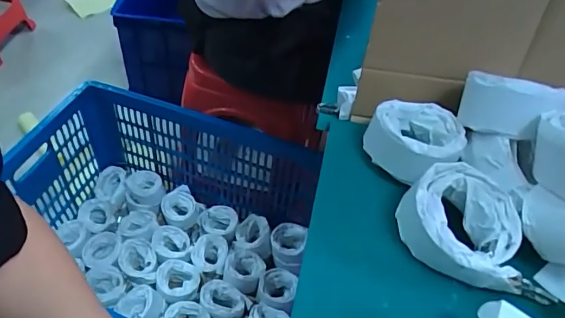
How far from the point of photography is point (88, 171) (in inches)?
46.42

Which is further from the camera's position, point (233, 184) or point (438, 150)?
point (233, 184)

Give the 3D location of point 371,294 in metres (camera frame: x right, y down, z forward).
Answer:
(0.078, 0.121, 0.408)

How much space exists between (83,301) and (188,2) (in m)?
1.068

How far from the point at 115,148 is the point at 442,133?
3.119 feet

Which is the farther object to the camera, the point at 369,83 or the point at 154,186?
the point at 154,186

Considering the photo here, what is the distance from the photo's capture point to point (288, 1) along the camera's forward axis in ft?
2.826

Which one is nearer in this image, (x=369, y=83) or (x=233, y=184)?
(x=369, y=83)

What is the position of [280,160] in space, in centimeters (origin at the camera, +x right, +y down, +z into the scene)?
(-0.8, 0.2, 99.1)

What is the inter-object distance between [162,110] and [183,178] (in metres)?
0.248

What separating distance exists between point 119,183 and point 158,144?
19.9 centimetres

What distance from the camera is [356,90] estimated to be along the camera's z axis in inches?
21.16

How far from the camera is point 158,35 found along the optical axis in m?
1.405

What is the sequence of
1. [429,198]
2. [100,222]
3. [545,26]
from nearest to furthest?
[429,198], [545,26], [100,222]

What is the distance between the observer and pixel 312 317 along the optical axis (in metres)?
0.383

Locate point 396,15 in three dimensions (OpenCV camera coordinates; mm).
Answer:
(116, -148, 453)

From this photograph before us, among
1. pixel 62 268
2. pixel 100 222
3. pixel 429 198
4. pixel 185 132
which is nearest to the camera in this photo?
pixel 62 268

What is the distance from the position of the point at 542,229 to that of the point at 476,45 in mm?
196

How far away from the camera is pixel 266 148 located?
974 mm

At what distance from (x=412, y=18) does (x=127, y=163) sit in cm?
96.4

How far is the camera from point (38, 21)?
7.528 ft

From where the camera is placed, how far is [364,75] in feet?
1.717

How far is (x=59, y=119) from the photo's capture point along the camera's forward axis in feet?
3.253
